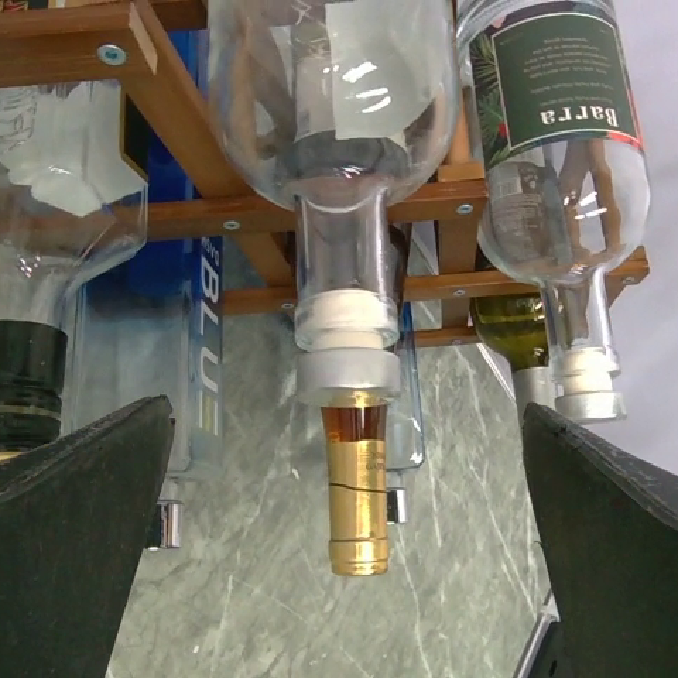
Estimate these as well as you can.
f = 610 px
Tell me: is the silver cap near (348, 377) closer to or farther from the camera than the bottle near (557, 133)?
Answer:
closer
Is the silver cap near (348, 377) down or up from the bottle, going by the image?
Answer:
down
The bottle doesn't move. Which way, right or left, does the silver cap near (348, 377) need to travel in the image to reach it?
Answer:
right
